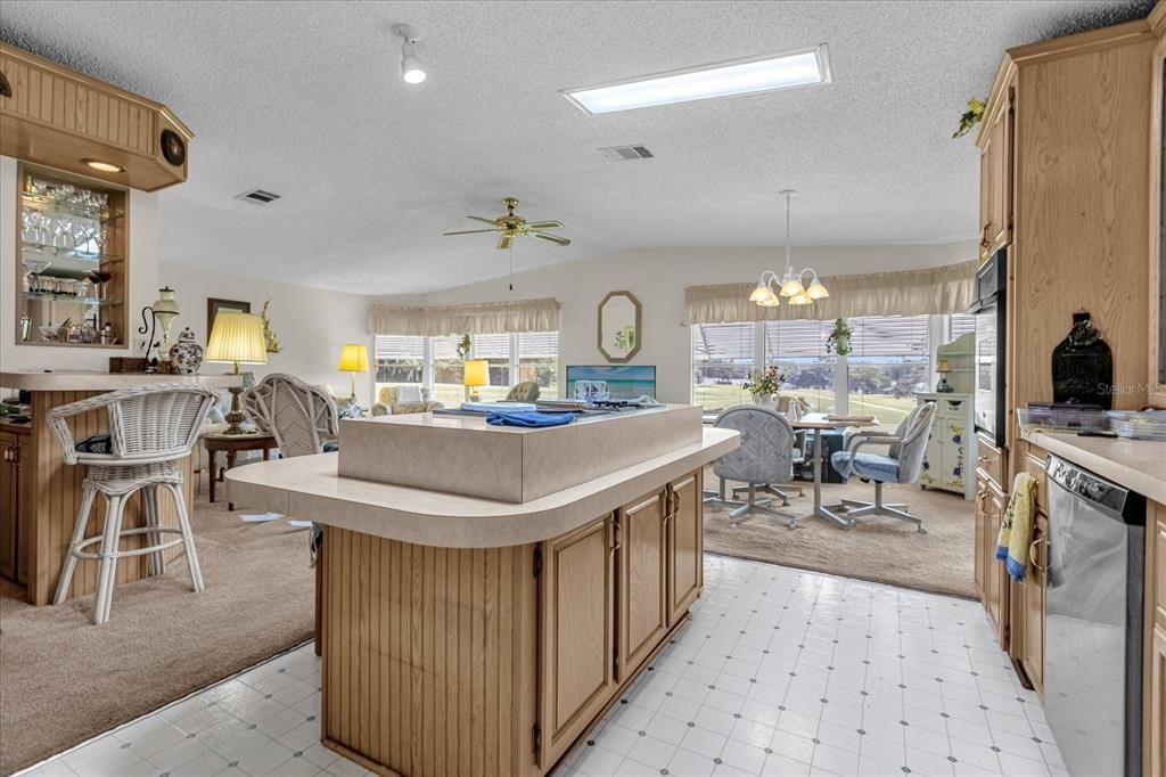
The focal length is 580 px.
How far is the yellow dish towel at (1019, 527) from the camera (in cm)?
181.0
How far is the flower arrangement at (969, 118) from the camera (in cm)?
248.8
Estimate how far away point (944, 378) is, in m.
5.35
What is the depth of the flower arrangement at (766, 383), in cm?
525.2
